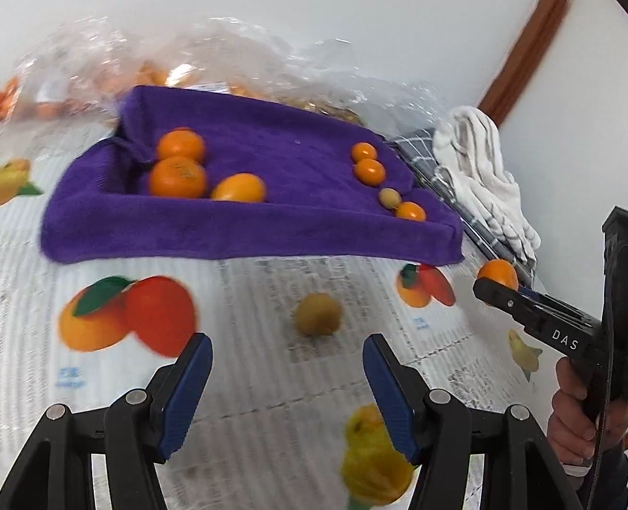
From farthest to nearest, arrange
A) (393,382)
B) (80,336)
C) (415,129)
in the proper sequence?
(415,129) → (80,336) → (393,382)

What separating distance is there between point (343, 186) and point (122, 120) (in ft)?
0.758

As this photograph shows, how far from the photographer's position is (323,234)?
0.216m

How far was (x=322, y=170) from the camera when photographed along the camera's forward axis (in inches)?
12.52

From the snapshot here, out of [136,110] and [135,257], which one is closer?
[135,257]

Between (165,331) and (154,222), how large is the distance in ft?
0.208

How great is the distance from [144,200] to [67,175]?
2.47 inches

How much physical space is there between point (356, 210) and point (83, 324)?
9.96 inches

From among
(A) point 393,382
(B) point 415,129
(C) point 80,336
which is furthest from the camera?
(B) point 415,129

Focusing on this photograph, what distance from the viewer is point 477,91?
56.4 centimetres

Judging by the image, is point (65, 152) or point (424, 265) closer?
point (65, 152)

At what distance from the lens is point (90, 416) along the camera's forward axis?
58 millimetres

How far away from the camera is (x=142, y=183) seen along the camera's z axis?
19.4cm

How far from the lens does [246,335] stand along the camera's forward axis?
161 millimetres

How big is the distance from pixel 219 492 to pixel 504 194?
483mm

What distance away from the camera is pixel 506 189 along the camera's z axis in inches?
14.72

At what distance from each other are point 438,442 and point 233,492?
10.2cm

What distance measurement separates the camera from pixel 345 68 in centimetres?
37.5

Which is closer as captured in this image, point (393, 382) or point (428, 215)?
point (393, 382)

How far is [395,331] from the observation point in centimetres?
21.1

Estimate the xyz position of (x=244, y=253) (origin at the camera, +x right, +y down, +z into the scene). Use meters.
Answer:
(-0.046, -0.001, 0.193)

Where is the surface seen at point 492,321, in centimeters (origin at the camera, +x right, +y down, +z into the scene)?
(20.0, 7.2, 28.0)

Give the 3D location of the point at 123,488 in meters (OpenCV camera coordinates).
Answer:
(-0.038, 0.048, 0.036)
